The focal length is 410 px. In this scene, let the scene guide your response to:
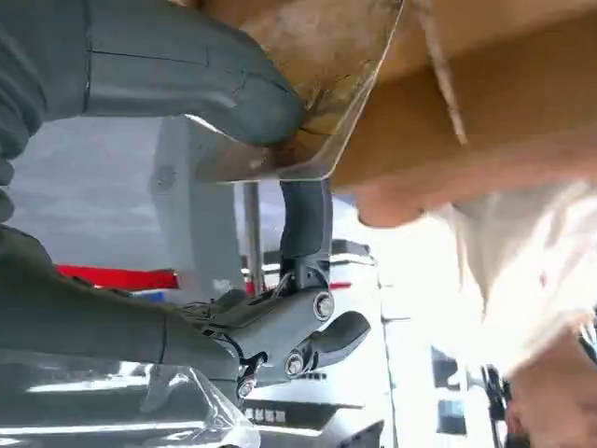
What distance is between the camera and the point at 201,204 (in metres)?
1.233

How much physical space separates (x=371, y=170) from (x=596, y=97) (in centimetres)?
10.9

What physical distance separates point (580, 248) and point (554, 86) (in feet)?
1.744

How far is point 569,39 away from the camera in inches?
7.82

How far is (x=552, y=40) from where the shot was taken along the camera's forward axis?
20.2cm

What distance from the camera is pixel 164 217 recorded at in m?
1.268

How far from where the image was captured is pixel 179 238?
121.5 centimetres

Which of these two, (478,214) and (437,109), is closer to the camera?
(437,109)

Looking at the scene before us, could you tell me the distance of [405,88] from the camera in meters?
0.234

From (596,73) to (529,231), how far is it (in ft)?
1.518

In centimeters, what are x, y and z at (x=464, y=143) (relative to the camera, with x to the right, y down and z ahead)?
(8.6, -4.2, 21.2)

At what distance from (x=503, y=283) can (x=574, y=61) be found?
47.8 centimetres

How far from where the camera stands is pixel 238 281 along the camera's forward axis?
1.250m

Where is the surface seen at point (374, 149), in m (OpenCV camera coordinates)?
(0.044, -0.043, 0.236)

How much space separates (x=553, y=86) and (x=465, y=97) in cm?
3.9

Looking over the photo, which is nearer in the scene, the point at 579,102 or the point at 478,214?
the point at 579,102

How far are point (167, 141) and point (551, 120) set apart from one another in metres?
1.294

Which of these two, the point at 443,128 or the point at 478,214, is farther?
the point at 478,214

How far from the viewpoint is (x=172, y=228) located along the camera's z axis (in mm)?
1240

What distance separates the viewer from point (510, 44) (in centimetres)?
21.1

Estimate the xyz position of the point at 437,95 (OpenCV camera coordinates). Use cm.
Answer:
(7.6, -7.1, 22.6)
